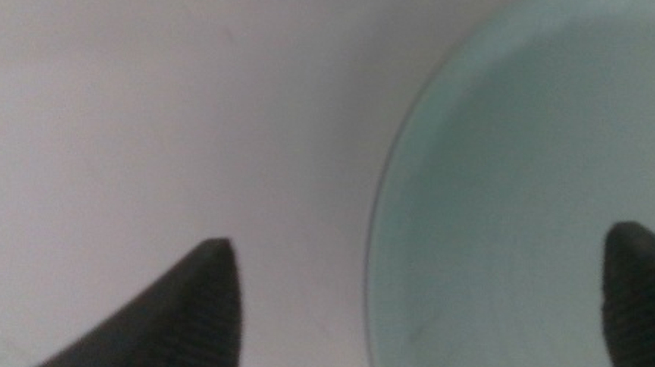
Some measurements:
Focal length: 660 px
In the gripper's forward direction, the gap from the tips to the green bowl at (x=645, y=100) measures 0.116 m.
In this image, the green bowl sits on the gripper's right.
